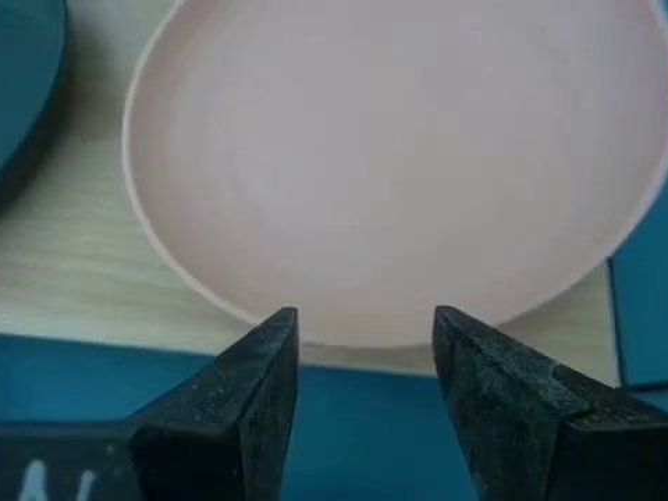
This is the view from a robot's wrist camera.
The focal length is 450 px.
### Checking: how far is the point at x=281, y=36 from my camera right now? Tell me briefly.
The point at x=281, y=36 sits about 0.222 meters away.

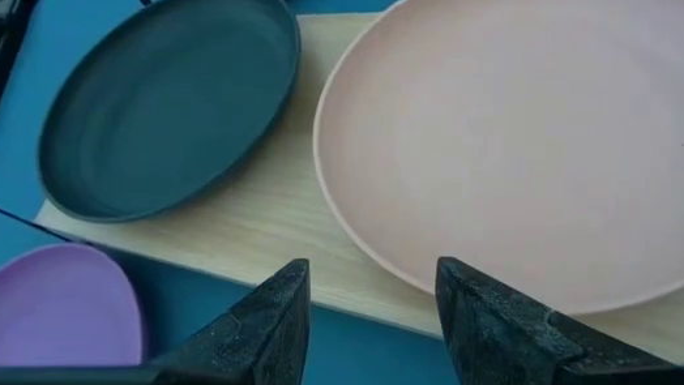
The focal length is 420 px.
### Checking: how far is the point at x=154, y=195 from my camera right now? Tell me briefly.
The point at x=154, y=195 sits about 0.260 meters away.

